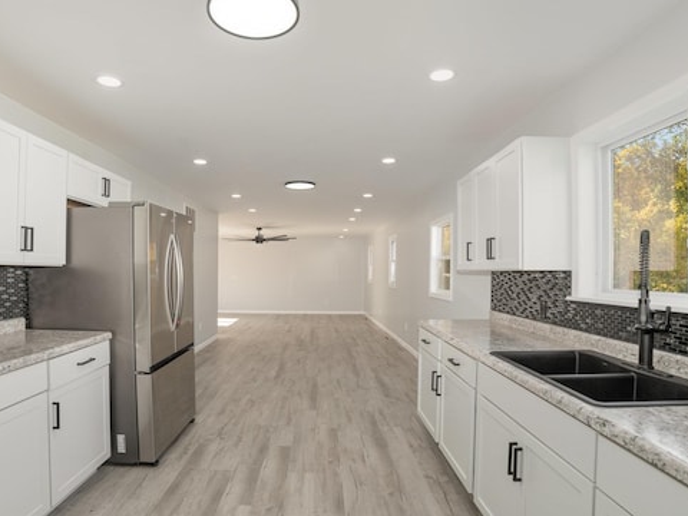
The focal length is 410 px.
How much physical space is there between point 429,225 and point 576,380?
4.40 m

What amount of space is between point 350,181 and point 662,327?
152 inches

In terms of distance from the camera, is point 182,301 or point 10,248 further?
point 182,301

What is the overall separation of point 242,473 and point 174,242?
5.72ft

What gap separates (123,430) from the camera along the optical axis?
2.67 meters

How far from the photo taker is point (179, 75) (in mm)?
2317

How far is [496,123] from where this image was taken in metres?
3.29

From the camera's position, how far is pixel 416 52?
2.17 m

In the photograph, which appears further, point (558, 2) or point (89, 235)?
point (89, 235)

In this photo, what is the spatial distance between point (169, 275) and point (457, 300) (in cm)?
319

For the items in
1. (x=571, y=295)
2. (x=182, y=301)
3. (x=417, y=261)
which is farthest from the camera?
(x=417, y=261)

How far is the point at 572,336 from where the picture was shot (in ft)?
8.40

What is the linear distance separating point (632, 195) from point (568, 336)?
2.86 ft

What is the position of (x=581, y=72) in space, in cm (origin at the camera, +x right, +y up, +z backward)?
(135, 107, -248)

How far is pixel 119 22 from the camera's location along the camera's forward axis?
1796 mm

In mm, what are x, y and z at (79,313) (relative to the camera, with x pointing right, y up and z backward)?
(-1828, -380, -2650)

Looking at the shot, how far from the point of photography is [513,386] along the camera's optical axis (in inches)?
73.5

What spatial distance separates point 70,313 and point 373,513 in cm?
232

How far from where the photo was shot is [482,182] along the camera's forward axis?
3147mm

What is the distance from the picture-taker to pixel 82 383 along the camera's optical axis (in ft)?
7.62

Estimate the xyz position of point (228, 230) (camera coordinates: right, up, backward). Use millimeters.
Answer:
(-3199, 767, -10904)

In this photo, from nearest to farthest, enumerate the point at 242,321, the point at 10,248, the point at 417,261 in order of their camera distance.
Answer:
1. the point at 10,248
2. the point at 417,261
3. the point at 242,321

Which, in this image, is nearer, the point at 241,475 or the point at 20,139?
the point at 20,139
